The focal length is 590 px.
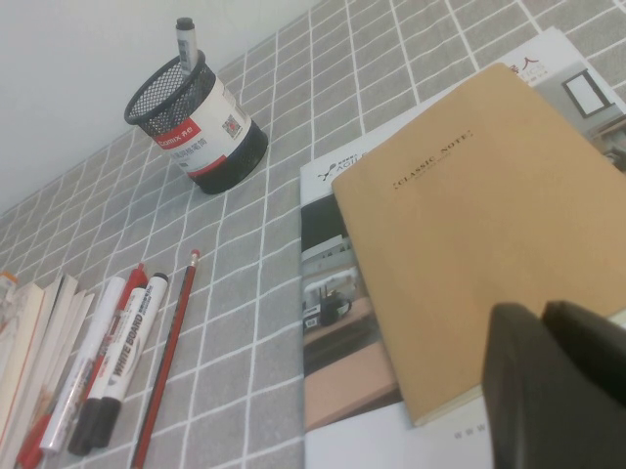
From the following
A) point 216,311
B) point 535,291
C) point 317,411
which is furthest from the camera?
point 216,311

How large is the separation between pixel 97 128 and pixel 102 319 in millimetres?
408

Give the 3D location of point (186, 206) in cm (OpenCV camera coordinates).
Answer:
(-11.5, -3.4, 57.3)

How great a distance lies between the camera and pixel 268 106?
0.61m

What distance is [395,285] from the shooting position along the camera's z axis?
0.32 metres

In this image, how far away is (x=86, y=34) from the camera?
0.72m

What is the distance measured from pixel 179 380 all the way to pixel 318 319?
0.12 metres

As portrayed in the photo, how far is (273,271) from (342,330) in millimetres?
102

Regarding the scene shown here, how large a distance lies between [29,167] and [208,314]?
1.816 ft

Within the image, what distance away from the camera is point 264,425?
0.34 metres

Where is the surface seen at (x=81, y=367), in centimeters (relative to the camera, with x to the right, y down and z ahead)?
(-17.2, 9.8, 45.8)

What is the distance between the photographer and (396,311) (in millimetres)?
311

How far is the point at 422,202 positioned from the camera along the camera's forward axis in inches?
13.82

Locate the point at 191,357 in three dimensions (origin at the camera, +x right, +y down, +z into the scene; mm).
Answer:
(-80, 82, 417)

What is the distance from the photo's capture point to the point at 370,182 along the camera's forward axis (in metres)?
0.40

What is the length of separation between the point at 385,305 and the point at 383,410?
0.06m

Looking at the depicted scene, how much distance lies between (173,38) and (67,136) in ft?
0.73

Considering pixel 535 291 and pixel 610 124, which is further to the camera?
pixel 610 124

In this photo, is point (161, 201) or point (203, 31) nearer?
point (161, 201)

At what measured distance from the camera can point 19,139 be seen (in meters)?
0.82

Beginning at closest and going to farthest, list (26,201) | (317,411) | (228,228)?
1. (317,411)
2. (228,228)
3. (26,201)

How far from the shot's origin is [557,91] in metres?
0.36

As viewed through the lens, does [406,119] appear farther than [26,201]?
No
